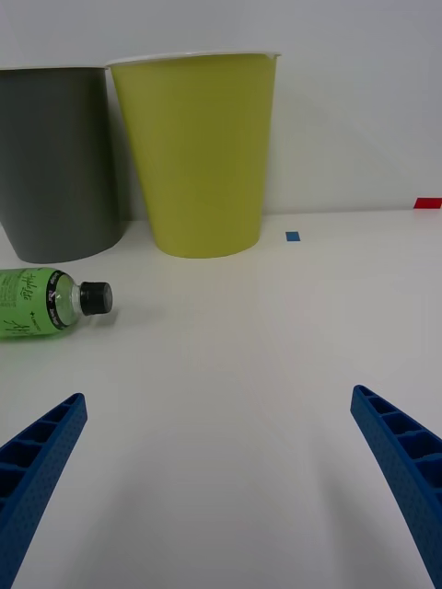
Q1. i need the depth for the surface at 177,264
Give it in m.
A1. 0.470

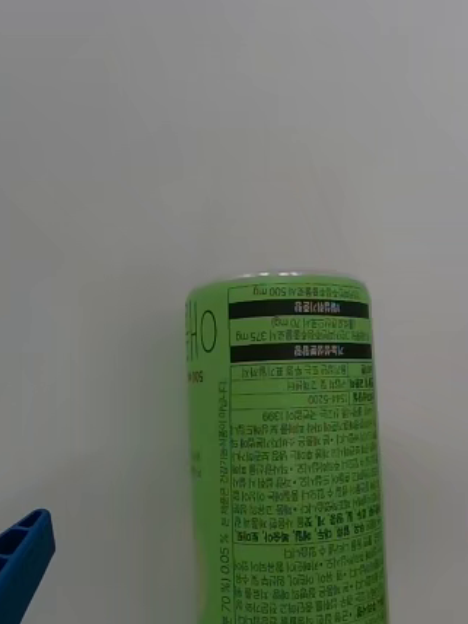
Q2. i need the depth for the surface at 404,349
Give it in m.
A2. 0.255

